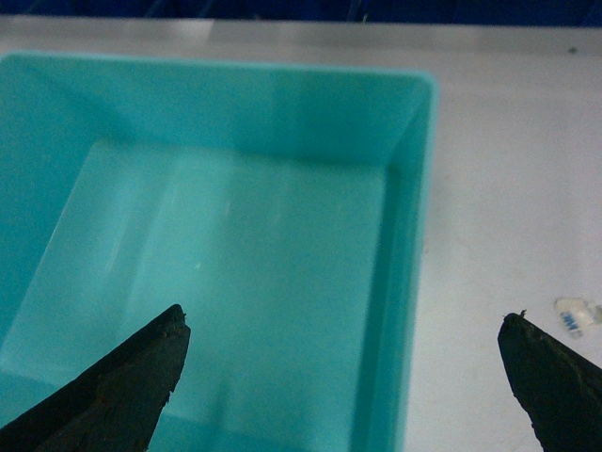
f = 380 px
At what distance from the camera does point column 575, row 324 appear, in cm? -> 25.7
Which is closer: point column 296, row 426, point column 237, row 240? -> point column 296, row 426
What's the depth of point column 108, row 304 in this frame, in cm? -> 30.2
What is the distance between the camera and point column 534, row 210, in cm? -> 29.4
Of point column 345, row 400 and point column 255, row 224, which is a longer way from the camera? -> point column 255, row 224
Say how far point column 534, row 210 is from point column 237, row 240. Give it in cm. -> 23.8
